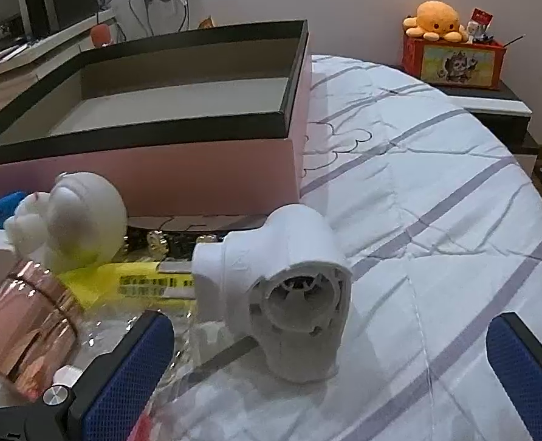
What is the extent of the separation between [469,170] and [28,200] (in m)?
0.26

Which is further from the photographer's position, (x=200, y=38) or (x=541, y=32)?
(x=541, y=32)

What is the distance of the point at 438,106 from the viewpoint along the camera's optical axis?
0.924 feet

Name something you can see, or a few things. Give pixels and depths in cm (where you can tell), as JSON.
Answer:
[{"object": "white plastic pipe fitting", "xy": [287, 286]}, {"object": "red box", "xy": [451, 45], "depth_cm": 96.0}, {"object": "white figurine", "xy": [71, 219], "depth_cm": 16.4}, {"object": "white striped sheet", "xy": [426, 219], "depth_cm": 18.4}, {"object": "rose-gold cylinder", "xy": [28, 331], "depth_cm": 12.4}]

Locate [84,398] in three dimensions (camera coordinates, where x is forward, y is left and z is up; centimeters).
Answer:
(7.0, 4.3, -3.9)

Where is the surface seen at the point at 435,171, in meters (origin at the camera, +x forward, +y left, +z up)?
(0.214, -0.101, 0.030)

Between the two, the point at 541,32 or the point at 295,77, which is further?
the point at 541,32

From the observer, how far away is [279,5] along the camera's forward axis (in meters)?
1.15

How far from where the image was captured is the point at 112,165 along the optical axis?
19.6 centimetres

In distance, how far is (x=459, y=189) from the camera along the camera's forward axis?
0.20 metres

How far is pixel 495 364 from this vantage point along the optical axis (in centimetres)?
9.4

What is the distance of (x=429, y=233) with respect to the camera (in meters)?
0.18

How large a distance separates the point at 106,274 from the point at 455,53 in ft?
3.81

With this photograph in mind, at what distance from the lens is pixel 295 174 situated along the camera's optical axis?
18.8 cm

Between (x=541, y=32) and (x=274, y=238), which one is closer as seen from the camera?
(x=274, y=238)

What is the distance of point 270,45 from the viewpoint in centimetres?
35.1

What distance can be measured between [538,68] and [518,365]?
155.4cm

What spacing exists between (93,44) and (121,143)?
1.12 m
